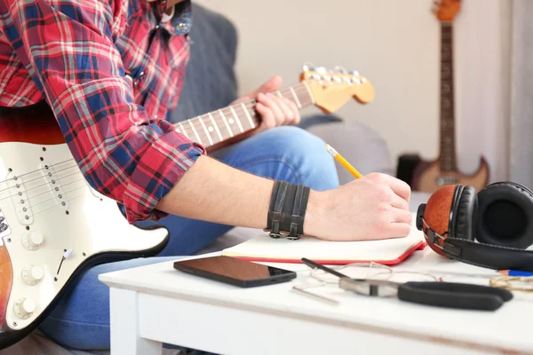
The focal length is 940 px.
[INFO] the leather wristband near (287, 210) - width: 4.2 centimeters
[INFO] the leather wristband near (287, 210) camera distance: 109.5 centimeters
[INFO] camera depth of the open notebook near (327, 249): 101.6 centimeters
